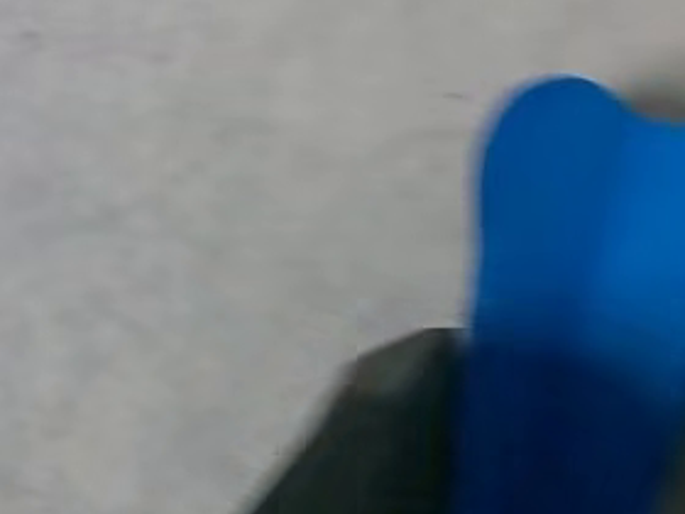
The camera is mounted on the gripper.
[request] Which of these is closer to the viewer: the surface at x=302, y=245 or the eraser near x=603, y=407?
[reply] the eraser near x=603, y=407
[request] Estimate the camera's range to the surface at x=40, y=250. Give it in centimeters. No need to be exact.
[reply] ~14 cm
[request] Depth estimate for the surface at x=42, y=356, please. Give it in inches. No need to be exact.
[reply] ~6 in
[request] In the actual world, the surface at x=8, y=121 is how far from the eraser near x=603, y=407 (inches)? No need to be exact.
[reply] ~4 in
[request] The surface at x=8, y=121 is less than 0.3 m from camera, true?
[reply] yes
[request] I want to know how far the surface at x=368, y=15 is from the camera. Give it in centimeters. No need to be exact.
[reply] ~12 cm
